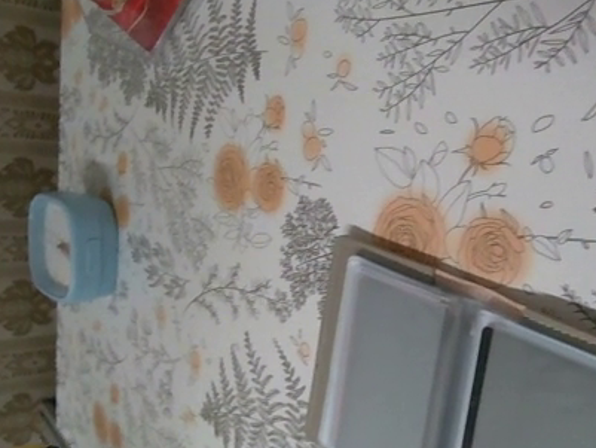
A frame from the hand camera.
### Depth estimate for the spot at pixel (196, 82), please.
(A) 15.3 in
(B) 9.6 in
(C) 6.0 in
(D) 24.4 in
(A)

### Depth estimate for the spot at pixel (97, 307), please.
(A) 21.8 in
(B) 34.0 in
(A)

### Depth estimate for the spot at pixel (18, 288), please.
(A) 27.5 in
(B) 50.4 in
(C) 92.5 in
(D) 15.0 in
(A)

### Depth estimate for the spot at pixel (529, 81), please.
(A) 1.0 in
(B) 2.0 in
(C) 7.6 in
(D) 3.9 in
(C)

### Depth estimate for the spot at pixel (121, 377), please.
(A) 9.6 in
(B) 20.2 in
(B)

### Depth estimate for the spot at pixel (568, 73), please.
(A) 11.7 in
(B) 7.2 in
(B)

